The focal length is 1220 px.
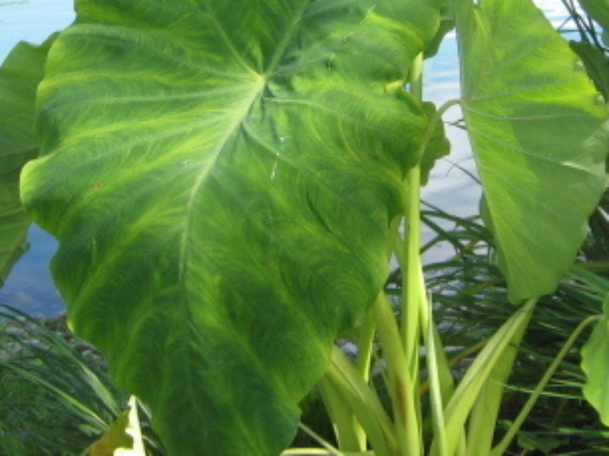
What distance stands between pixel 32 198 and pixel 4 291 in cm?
216

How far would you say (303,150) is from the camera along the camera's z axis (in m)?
1.26

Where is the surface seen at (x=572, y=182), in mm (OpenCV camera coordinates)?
(328, -56, 1488)

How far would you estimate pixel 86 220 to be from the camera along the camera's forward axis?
126 cm

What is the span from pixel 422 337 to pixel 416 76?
1.26 feet

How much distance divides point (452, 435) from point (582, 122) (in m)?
0.47

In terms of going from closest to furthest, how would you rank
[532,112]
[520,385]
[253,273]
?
1. [253,273]
2. [532,112]
3. [520,385]

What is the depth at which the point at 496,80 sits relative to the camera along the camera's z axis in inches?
58.4

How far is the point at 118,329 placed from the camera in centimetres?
123

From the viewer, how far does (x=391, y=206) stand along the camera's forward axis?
1271mm

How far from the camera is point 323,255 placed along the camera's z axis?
4.07 ft

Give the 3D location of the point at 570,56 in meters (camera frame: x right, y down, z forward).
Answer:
(0.32, -0.21, 1.45)

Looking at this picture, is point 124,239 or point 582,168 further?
point 582,168

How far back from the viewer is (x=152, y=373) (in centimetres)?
122

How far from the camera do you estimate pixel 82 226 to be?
126cm

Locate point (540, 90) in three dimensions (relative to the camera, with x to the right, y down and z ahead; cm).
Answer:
(28, -17, 146)

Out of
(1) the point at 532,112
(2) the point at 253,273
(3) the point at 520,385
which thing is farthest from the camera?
(3) the point at 520,385

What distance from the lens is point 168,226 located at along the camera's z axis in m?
1.23

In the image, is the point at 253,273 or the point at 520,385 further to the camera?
the point at 520,385

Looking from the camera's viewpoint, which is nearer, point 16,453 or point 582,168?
point 582,168

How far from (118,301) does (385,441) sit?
606 mm

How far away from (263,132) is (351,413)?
0.61 metres

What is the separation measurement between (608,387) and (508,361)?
27 cm
